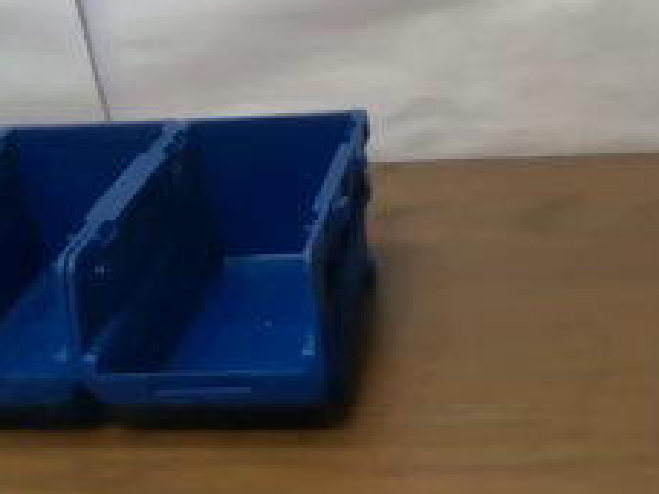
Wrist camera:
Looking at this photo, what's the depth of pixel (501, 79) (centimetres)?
56.8 cm
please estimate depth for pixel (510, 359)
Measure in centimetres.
40.6 cm
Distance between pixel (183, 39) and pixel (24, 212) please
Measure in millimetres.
158 mm
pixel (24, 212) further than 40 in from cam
no
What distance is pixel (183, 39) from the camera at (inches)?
23.3 in
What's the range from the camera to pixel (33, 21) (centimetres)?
60.7 cm
